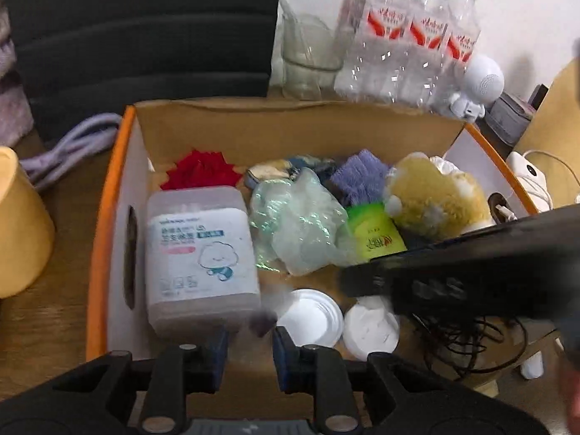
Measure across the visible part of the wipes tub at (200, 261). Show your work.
True size ≈ 6.1 cm
Opposite edges: (145, 268), (254, 261)
Apparent size = √((254 - 145)² + (268 - 261)²) = 109 px
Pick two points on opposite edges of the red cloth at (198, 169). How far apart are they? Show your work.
True size ≈ 5.1 cm
Opposite edges: (166, 171), (234, 167)
Apparent size = √((234 - 166)² + (171 - 167)²) = 68 px
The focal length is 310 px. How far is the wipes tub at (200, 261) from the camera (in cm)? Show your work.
Distance from the camera = focal length × true size / apparent size = 310 × 6.1 / 109 = 17.3 cm
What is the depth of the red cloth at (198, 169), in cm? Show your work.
Distance from the camera = focal length × true size / apparent size = 310 × 5.1 / 68 = 23.2 cm
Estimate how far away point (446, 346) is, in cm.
18.7
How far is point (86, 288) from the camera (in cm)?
20.1
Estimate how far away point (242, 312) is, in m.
0.163
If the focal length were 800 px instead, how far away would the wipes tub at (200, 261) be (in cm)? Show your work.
Distance from the camera = focal length × true size / apparent size = 800 × 6.1 / 109 = 44.8 cm
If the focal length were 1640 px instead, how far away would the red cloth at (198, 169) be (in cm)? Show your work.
Distance from the camera = focal length × true size / apparent size = 1640 × 5.1 / 68 = 123.0 cm
